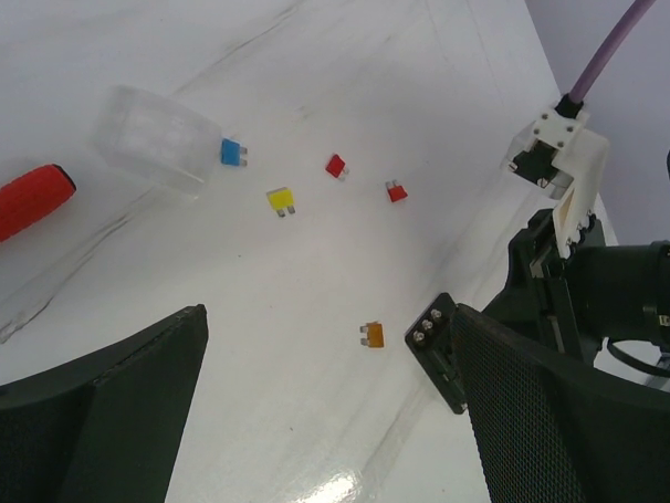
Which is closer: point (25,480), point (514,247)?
point (25,480)
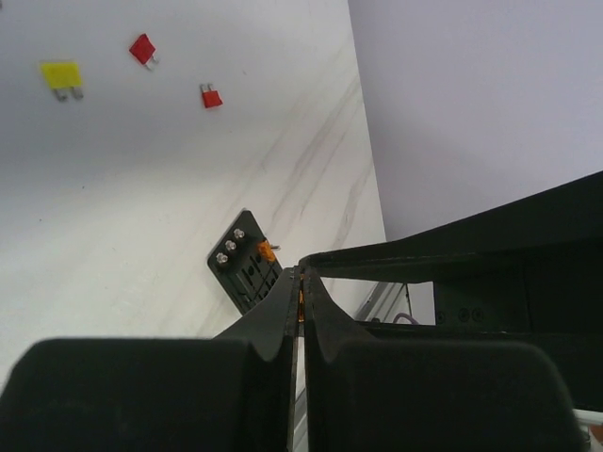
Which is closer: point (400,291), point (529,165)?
point (529,165)
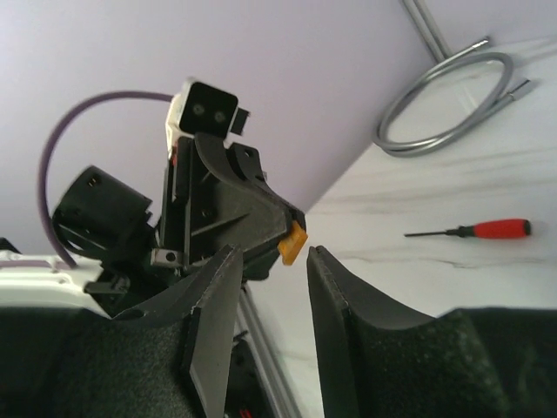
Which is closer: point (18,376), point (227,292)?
point (18,376)
